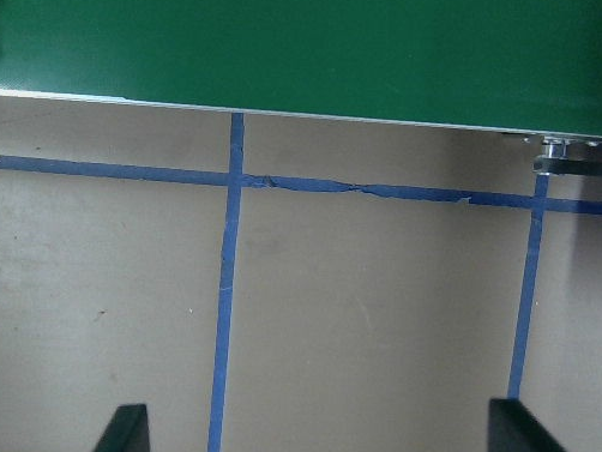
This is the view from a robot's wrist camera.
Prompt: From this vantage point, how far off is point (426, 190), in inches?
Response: The camera is separated from point (426, 190) by 16.7 inches.

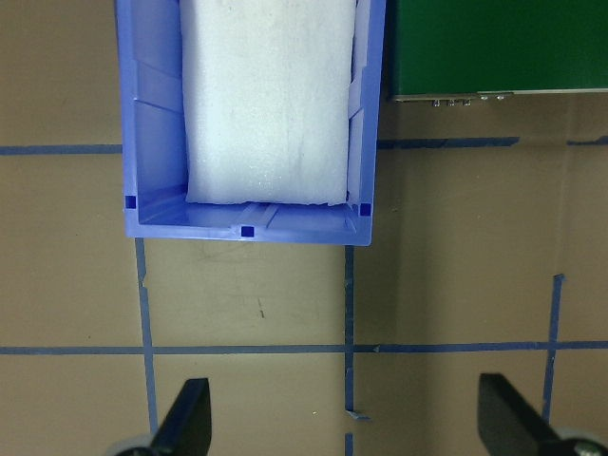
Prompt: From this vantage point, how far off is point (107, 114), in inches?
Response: The camera is separated from point (107, 114) by 18.9 inches.

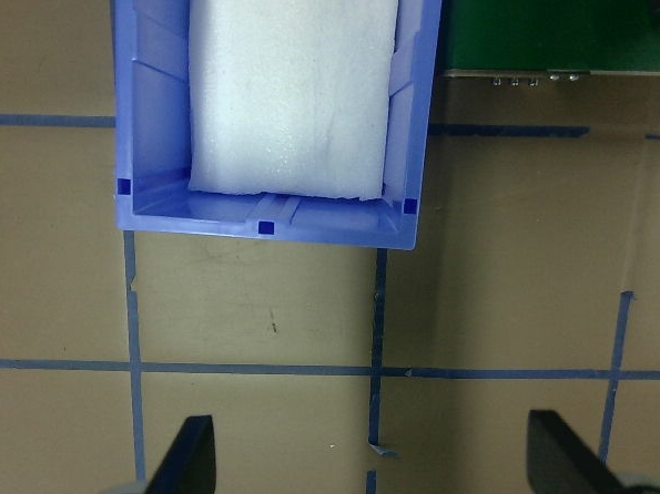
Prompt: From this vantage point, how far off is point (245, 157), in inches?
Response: The camera is separated from point (245, 157) by 17.2 inches.

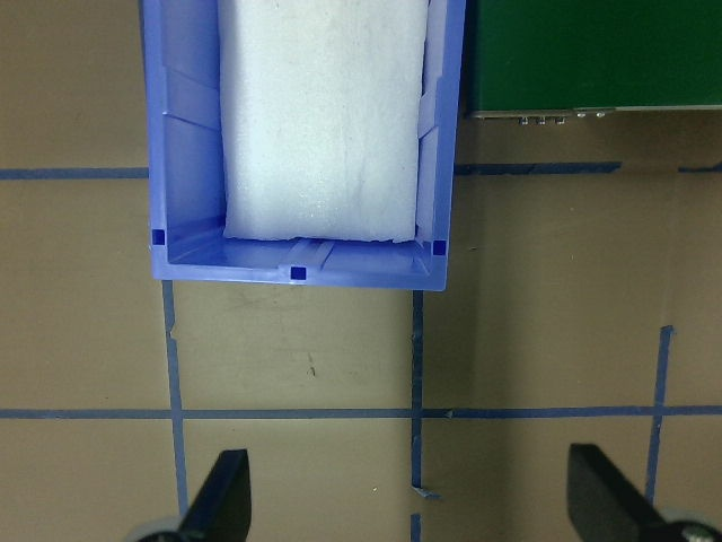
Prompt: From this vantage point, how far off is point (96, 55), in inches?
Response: The camera is separated from point (96, 55) by 18.3 inches.

